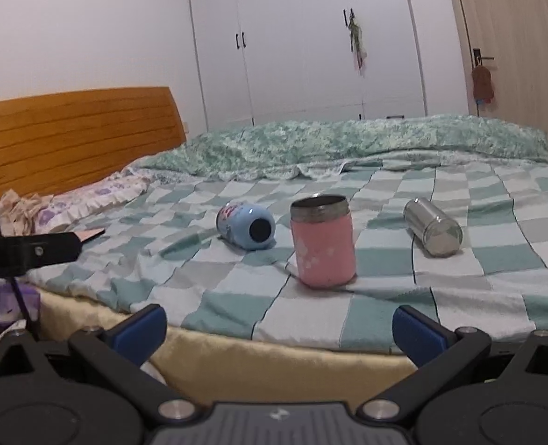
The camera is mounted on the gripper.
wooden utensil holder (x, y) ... Not in frame.
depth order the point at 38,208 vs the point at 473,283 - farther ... The point at 38,208.
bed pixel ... 513,215
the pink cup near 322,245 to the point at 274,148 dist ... 42 in.
